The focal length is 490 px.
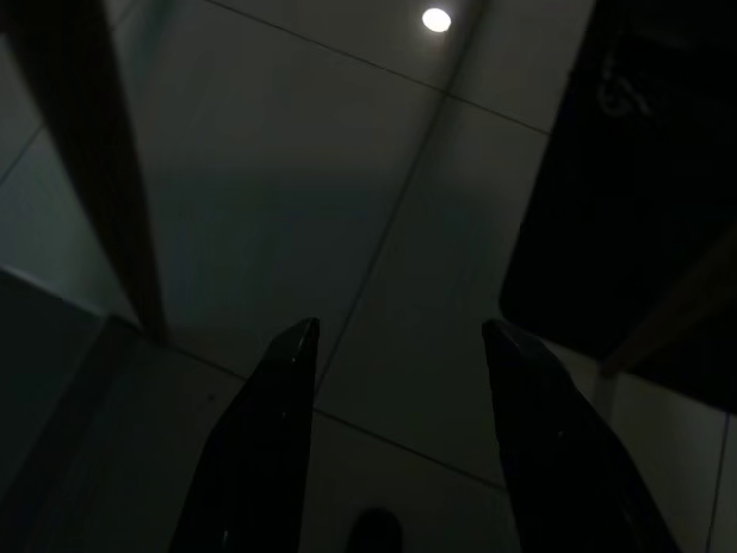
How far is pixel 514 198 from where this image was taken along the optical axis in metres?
0.825

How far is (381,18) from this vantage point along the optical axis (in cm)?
92.5

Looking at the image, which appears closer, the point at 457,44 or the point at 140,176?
the point at 140,176

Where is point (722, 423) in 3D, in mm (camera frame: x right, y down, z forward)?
(544, 227, 740)

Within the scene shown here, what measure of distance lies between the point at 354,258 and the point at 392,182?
15.2 cm

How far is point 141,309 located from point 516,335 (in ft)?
1.826

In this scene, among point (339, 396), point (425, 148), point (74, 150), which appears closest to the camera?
point (74, 150)

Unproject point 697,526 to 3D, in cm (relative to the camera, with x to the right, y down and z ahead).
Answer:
(47.5, 36.2, 69.6)

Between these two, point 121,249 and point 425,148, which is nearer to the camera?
point 121,249

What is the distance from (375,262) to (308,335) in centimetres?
66.7

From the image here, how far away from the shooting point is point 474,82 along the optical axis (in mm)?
891

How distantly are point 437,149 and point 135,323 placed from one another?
0.559 metres

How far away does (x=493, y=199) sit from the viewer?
0.823 m

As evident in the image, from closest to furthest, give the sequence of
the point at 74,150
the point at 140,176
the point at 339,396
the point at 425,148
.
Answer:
1. the point at 74,150
2. the point at 140,176
3. the point at 339,396
4. the point at 425,148

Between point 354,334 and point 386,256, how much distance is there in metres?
0.137

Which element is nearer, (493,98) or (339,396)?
(339,396)

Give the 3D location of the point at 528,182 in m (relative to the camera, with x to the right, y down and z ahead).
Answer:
(0.276, -0.161, 0.835)

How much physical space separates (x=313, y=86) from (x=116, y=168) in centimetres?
60.4

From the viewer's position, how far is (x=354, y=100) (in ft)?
2.837

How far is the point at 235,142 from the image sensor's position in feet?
2.703

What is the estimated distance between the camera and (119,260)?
0.438 meters

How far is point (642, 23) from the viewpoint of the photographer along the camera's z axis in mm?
820

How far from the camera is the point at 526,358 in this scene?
0.299 feet
